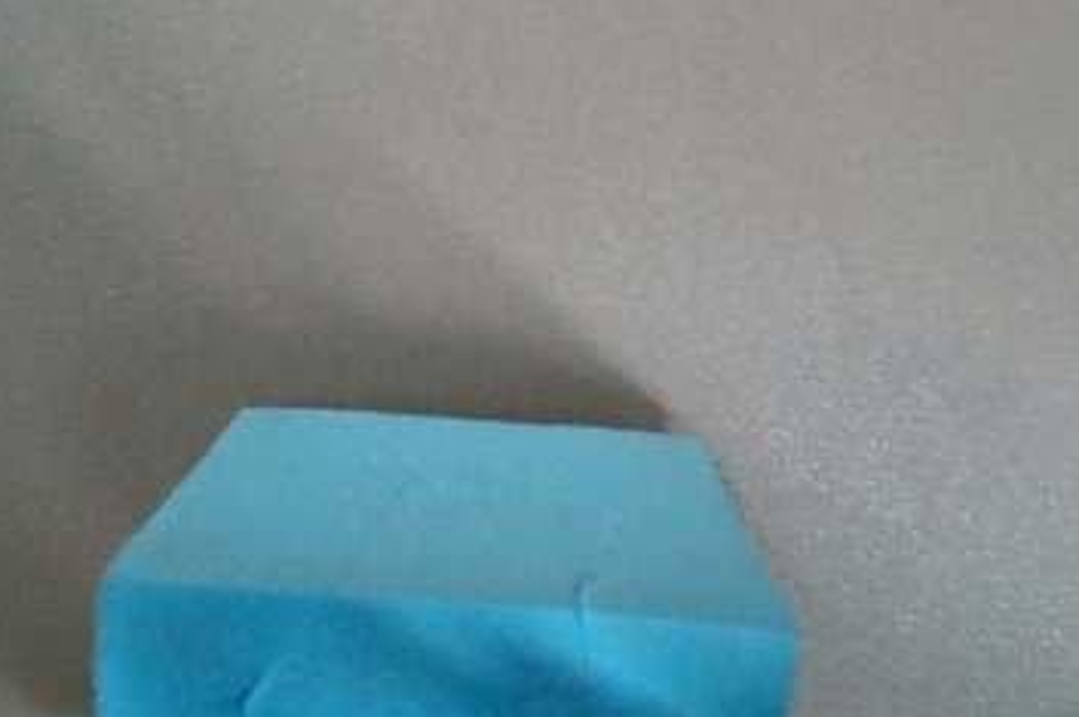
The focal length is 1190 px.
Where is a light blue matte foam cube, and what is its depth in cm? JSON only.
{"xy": [446, 678], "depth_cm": 10.3}
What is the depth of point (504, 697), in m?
0.104
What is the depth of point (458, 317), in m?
0.163
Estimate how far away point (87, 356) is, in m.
0.160
